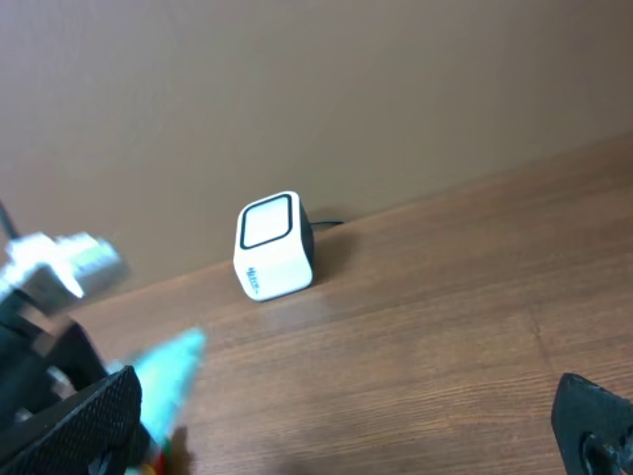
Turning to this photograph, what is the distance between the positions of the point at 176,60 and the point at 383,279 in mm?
386

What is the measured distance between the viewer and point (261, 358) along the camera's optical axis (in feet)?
1.44

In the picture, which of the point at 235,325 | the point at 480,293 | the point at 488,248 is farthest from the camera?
the point at 235,325

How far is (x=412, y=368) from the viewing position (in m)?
0.34

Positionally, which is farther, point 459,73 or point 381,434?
point 459,73

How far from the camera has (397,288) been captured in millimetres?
444

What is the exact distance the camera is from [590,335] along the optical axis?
296 mm

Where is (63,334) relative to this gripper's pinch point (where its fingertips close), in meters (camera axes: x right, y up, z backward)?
(-0.125, -0.011, -0.115)

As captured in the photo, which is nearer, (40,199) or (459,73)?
(459,73)

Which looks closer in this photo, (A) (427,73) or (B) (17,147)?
(A) (427,73)

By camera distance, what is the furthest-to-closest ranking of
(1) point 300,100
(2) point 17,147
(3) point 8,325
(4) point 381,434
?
(2) point 17,147, (1) point 300,100, (4) point 381,434, (3) point 8,325

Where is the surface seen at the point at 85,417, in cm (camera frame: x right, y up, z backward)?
(-4.1, -3.2, -7.9)

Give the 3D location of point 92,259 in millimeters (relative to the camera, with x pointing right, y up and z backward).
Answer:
(-130, -13, -258)

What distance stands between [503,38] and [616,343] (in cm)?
38.7

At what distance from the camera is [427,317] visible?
38.6cm

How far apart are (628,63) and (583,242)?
11.00 inches

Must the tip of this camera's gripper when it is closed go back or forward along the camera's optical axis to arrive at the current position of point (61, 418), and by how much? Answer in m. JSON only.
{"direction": "back", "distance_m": 0.021}

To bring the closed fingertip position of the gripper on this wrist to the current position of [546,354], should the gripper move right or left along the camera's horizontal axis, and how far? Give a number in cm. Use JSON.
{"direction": "right", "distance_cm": 16.1}

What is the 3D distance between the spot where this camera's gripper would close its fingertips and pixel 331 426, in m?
0.25

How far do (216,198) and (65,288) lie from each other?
16.50 inches

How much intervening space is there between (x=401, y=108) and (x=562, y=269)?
11.66 inches

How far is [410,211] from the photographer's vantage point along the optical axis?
58.7cm

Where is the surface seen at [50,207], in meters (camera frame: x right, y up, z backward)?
(-0.413, 0.046, -0.695)

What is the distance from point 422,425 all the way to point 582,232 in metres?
0.25

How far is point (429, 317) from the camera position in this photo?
0.39m

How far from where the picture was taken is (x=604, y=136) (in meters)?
0.54

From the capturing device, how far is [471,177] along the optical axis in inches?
23.19
